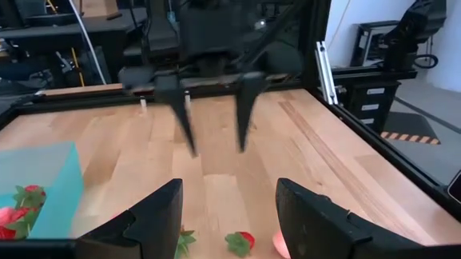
From the end effector fingertips to the strawberry near <240, 240> it is 0.17 meters.
From the end effector fingertips to the pink fruit near <1, 216> it is 0.33 meters.
